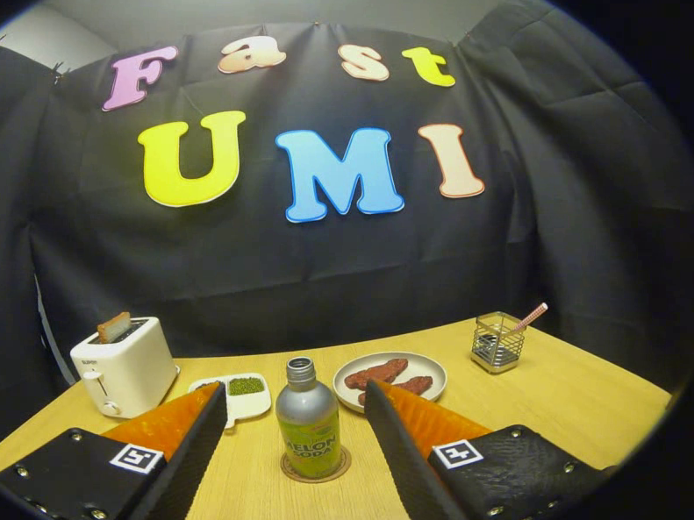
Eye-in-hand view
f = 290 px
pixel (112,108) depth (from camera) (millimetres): 546
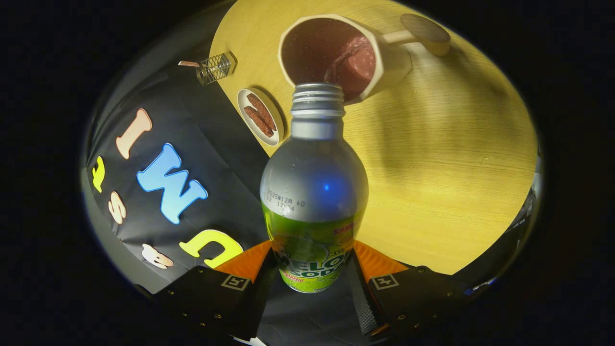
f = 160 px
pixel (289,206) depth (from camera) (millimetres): 76
